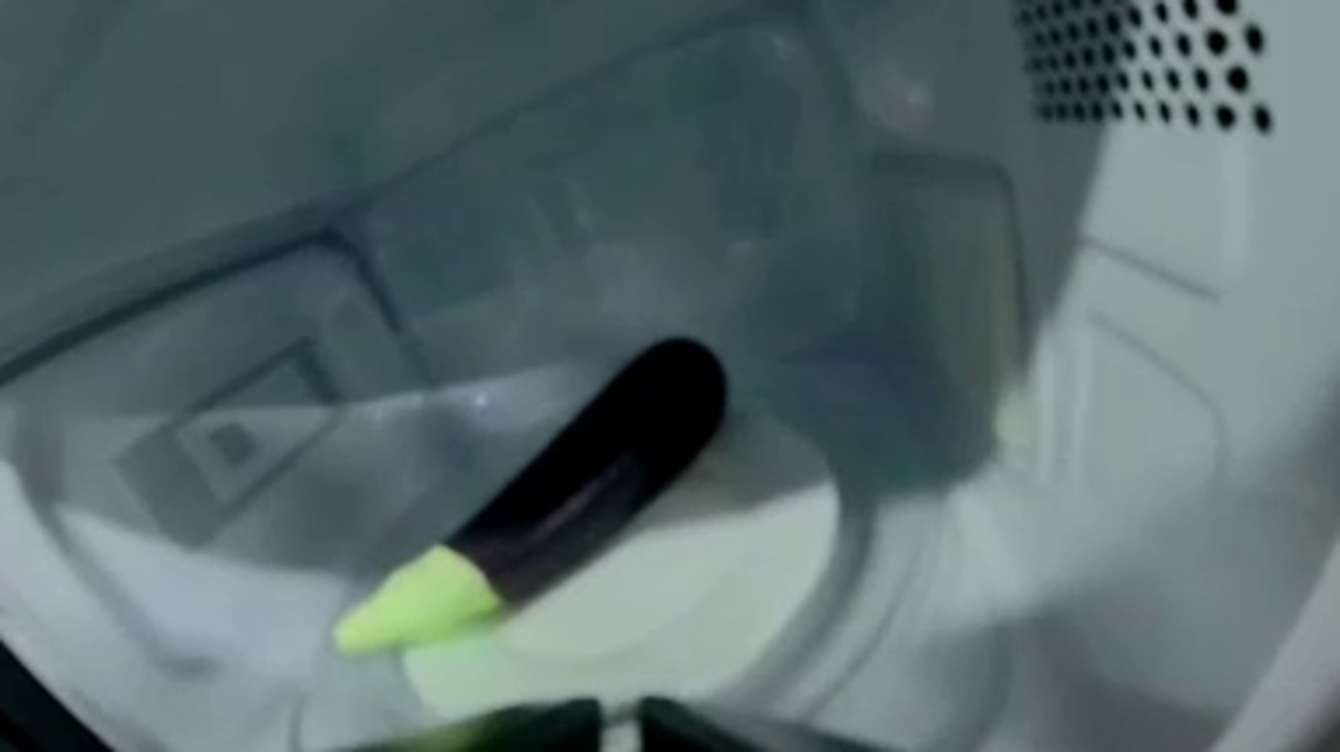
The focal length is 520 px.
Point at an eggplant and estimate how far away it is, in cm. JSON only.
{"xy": [656, 417], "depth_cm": 17.9}
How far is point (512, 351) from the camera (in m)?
0.308
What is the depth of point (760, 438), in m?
0.184
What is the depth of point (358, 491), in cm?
28.4
